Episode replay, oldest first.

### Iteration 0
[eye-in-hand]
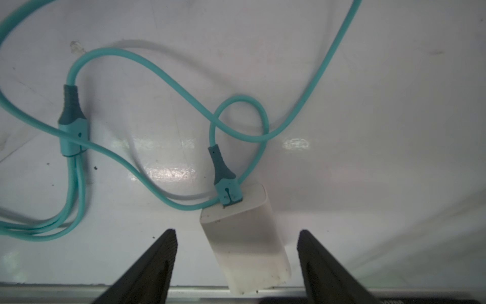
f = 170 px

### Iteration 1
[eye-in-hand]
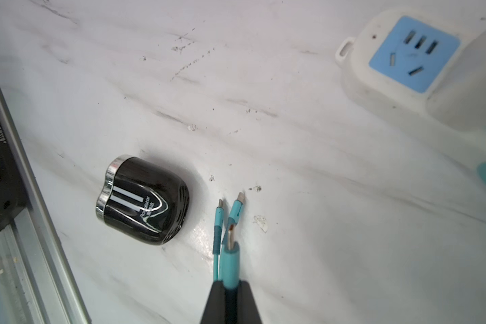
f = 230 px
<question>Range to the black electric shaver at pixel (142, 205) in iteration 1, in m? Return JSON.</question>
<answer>{"answer_m": 0.165}</answer>
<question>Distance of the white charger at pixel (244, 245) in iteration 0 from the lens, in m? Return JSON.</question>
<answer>{"answer_m": 0.105}</answer>
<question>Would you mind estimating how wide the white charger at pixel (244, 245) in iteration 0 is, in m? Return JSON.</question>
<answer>{"answer_m": 0.043}</answer>
